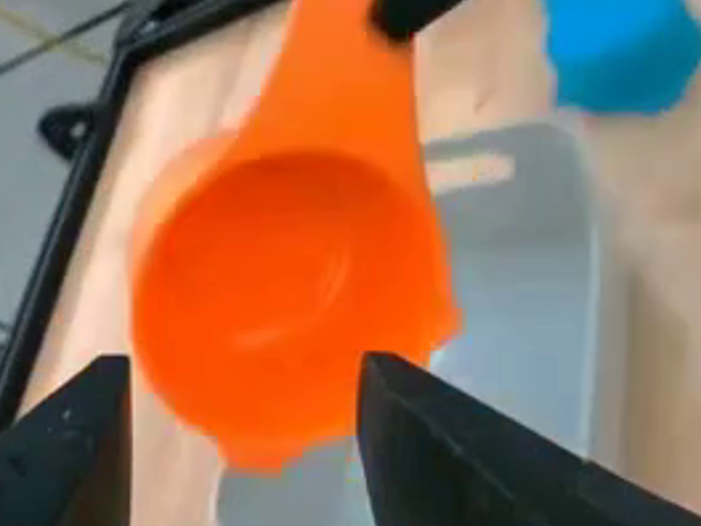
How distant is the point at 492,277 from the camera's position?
444mm

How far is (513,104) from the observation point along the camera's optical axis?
0.507 metres

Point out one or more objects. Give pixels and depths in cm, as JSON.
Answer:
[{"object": "light blue cup", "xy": [620, 22], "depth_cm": 44.2}]

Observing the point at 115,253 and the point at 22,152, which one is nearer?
the point at 115,253

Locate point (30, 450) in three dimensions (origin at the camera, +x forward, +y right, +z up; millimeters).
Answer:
(72, -28, -16)

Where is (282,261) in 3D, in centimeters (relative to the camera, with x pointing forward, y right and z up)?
(23.5, -1.9, 0.0)

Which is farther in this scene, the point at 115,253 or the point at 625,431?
the point at 115,253

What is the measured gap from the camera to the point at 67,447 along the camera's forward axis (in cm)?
7.3

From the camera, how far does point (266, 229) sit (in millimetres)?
229

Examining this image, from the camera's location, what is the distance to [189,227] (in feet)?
0.709

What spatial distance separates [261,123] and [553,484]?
14.8 centimetres

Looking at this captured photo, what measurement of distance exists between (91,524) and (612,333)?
327 millimetres

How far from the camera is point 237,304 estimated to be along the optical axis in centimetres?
23.3

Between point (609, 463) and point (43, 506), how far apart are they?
1.062 ft

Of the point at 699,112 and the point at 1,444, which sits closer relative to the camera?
the point at 1,444

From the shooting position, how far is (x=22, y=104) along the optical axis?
3.068m

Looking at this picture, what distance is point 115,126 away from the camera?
736mm

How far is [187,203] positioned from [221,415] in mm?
57
